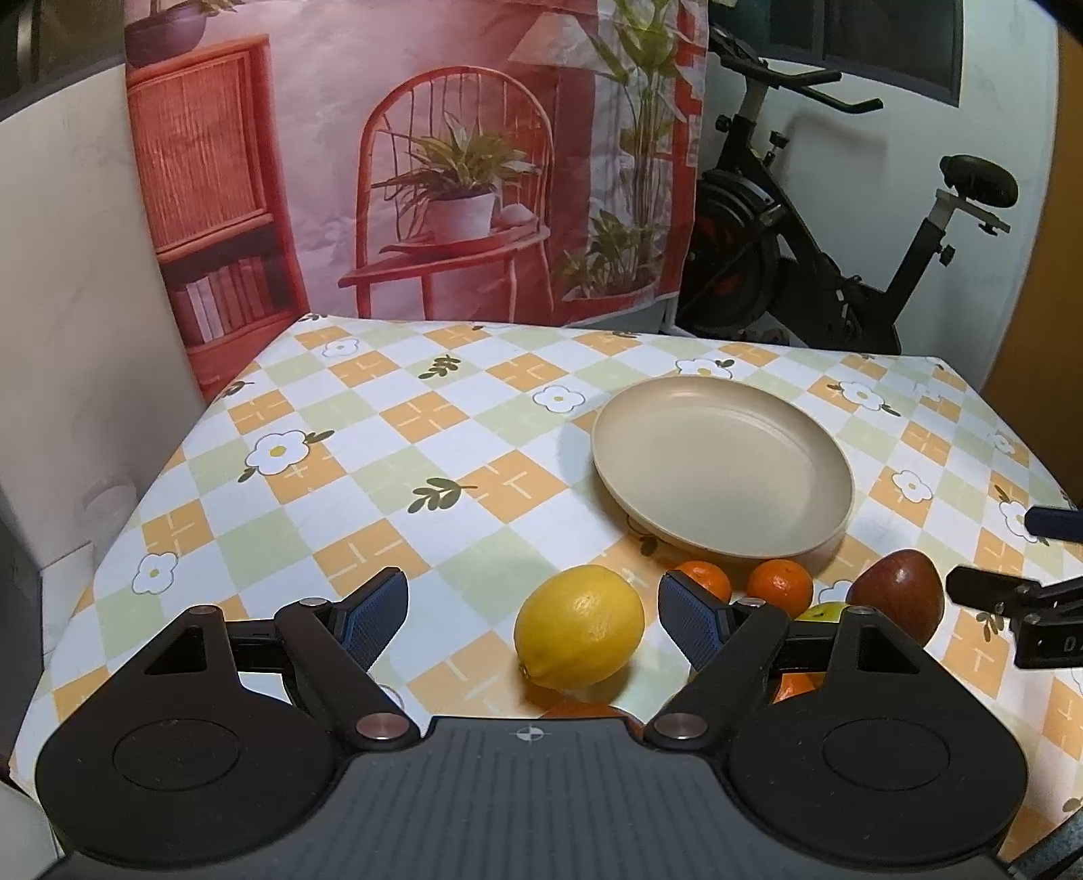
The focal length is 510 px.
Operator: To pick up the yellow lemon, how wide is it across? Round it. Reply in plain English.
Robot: The yellow lemon is approximately 6 cm in width.
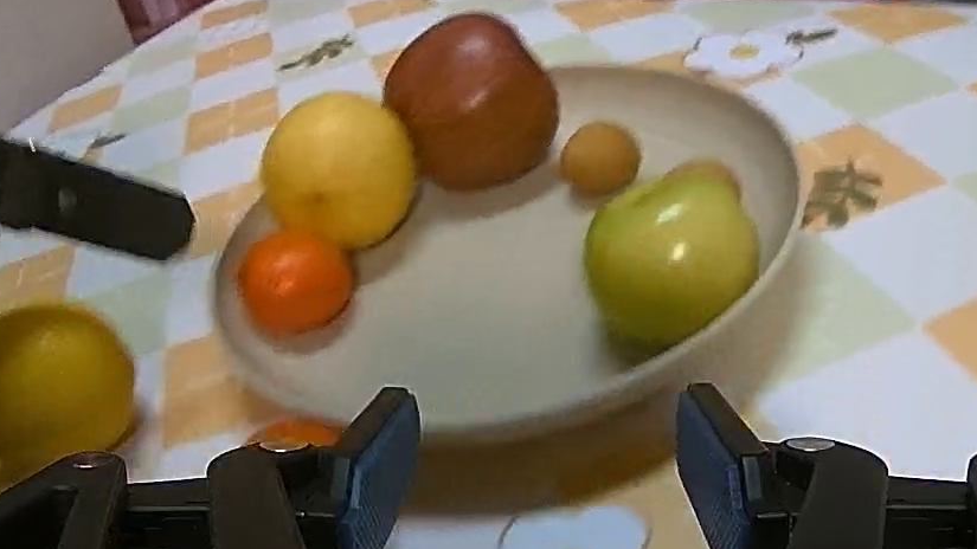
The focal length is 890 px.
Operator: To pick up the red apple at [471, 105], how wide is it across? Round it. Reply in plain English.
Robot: The red apple at [471, 105] is approximately 5 cm in width.
